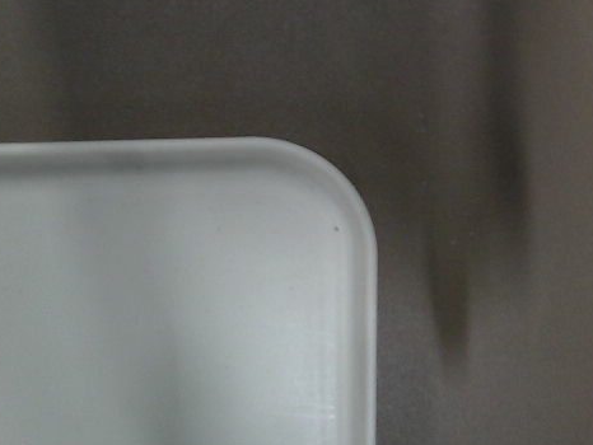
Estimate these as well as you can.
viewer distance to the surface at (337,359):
0.19 meters.
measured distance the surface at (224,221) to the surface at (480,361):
0.09 meters.
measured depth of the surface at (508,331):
0.19 meters.
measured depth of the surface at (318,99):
0.17 meters.
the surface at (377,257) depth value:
0.18 meters.
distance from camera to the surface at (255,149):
0.17 meters.
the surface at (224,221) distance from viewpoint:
0.18 meters.
